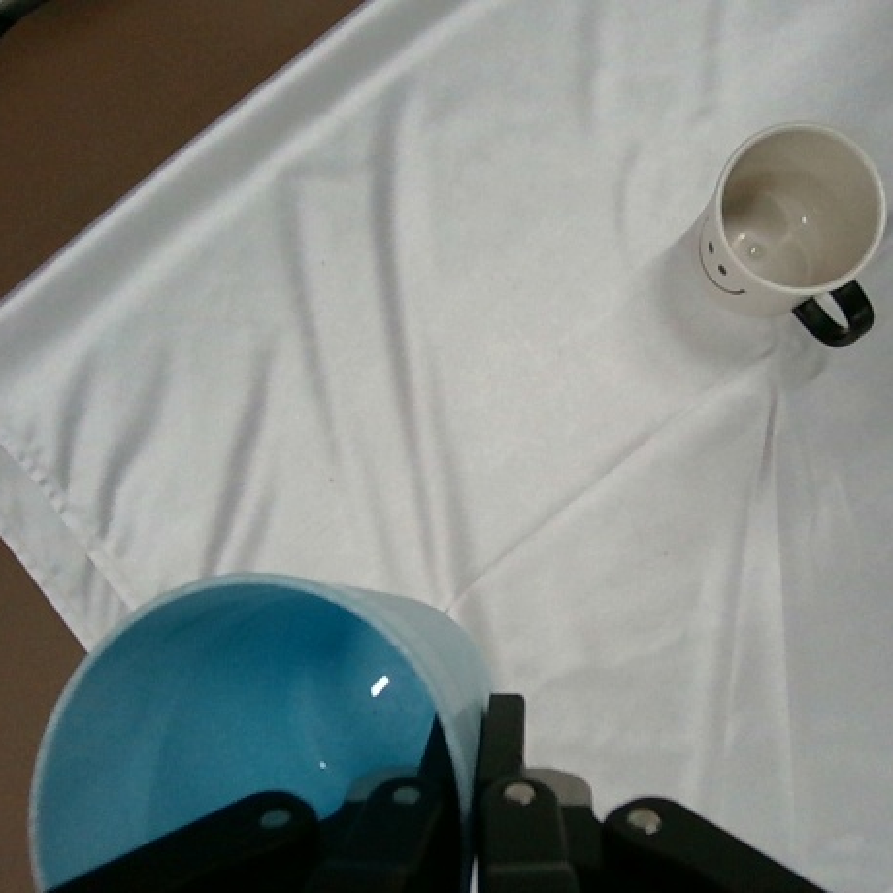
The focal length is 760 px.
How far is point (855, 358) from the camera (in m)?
0.494
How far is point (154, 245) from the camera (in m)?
0.497
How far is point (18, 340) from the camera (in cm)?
49.6
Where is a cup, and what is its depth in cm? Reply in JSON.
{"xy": [791, 228], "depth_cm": 48.6}
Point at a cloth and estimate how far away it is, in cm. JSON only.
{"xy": [796, 587], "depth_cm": 49.6}
